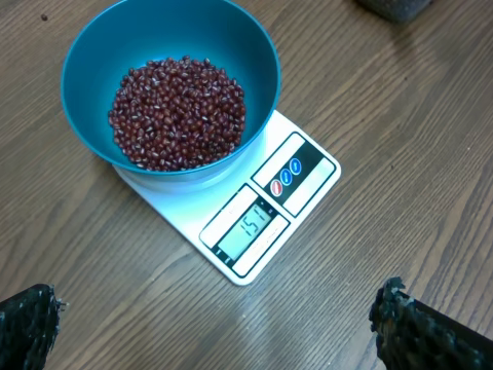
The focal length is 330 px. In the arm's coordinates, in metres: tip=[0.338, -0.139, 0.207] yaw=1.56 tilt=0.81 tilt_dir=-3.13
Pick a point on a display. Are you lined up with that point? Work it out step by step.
Display: at (247, 229)
Spot straight below the gripper: (222, 306)
Offset right in the image ≈ 0.021 m
Offset up in the image ≈ 0.065 m
Image right, in the arm's axes = (cos(yaw), sin(yaw)) = (cos(1.56), sin(1.56)) = (0.011, 1.000)
Image up, in the arm's axes = (-sin(yaw), cos(yaw)) = (-1.000, 0.011)
Move = offset right × image right + offset up × image up = 0.021 × (0.011, 1.000) + 0.065 × (-1.000, 0.011) = (-0.065, 0.022) m
Goal = tip + move = (0.338, -0.139) + (-0.065, 0.022) = (0.273, -0.117) m
Length of the move = √((-0.065)² + 0.022²) = 0.069 m
Lined up (within 0.02 m)? 0.069 ≥ 0.02, so no
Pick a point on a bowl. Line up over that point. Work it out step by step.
Bowl: at (147, 30)
Spot straight below the gripper: (222, 306)
Offset right in the image ≈ -0.070 m
Offset up in the image ≈ 0.234 m
Image right, in the arm's axes = (cos(yaw), sin(yaw)) = (cos(1.56), sin(1.56)) = (0.011, 1.000)
Image up, in the arm's axes = (-sin(yaw), cos(yaw)) = (-1.000, 0.011)
Move = offset right × image right + offset up × image up = -0.070 × (0.011, 1.000) + 0.234 × (-1.000, 0.011) = (-0.235, -0.067) m
Goal = tip + move = (0.338, -0.139) + (-0.235, -0.067) = (0.103, -0.206) m
Length of the move = √((-0.235)² + (-0.067)²) = 0.244 m
Lined up to begin with (within 0.02 m)? 0.244 ≥ 0.02, so no
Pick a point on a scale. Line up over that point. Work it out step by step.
Scale: at (237, 210)
Spot straight below the gripper: (222, 306)
Offset right in the image ≈ 0.013 m
Offset up in the image ≈ 0.082 m
Image right, in the arm's axes = (cos(yaw), sin(yaw)) = (cos(1.56), sin(1.56)) = (0.011, 1.000)
Image up, in the arm's axes = (-sin(yaw), cos(yaw)) = (-1.000, 0.011)
Move = offset right × image right + offset up × image up = 0.013 × (0.011, 1.000) + 0.082 × (-1.000, 0.011) = (-0.082, 0.014) m
Goal = tip + move = (0.338, -0.139) + (-0.082, 0.014) = (0.256, -0.125) m
Length of the move = √((-0.082)² + 0.014²) = 0.083 m
Lined up to begin with (within 0.02 m)? 0.083 ≥ 0.02, so no
